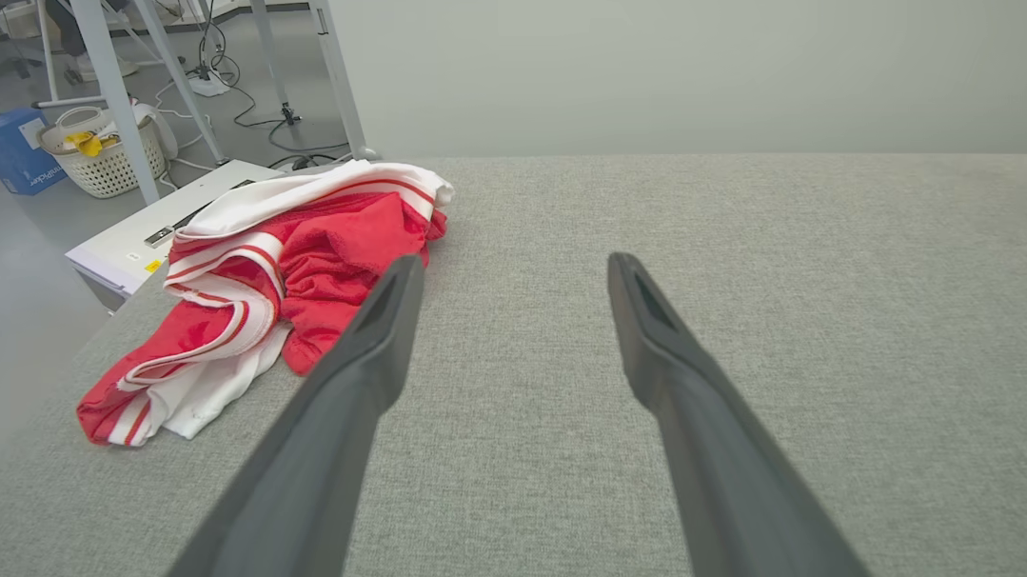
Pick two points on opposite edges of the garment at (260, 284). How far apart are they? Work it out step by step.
Physical size ~ 20.7 cm
Endpoints: (92, 440), (392, 164)
Size in pixels = sqrt((392 - 92)**2 + (440 - 164)**2) = 408 px
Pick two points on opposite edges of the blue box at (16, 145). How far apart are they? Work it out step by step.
Physical size ~ 18.9 cm
Endpoints: (1, 114), (39, 190)
Size in pixels = sqrt((39 - 1)**2 + (190 - 114)**2) = 85 px
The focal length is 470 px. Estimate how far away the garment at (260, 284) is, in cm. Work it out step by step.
Depth = focal length * physical size / size in pixels = 470 * 20.7 / 408 = 23.8 cm
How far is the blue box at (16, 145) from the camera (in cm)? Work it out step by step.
Depth = focal length * physical size / size in pixels = 470 * 18.9 / 85 = 104.5 cm
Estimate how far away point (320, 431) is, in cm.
6.8
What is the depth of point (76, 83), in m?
1.742
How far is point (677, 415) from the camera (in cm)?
7.3
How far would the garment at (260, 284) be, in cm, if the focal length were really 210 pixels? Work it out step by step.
Depth = focal length * physical size / size in pixels = 210 * 20.7 / 408 = 10.7 cm
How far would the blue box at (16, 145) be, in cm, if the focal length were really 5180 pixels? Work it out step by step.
Depth = focal length * physical size / size in pixels = 5180 * 18.9 / 85 = 1151.8 cm
